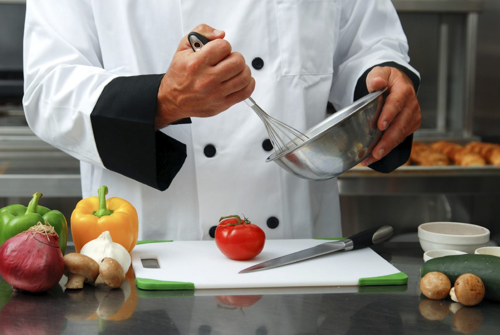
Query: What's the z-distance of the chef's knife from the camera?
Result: approximately 1.28 m
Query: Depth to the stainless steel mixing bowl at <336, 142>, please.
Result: approximately 1.23 m
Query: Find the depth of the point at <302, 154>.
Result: approximately 1.23 m
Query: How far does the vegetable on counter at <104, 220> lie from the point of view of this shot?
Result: approximately 1.25 m
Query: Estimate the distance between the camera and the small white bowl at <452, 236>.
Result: approximately 1.27 m
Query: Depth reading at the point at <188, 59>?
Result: approximately 1.20 m
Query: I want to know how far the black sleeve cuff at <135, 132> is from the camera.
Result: approximately 1.28 m
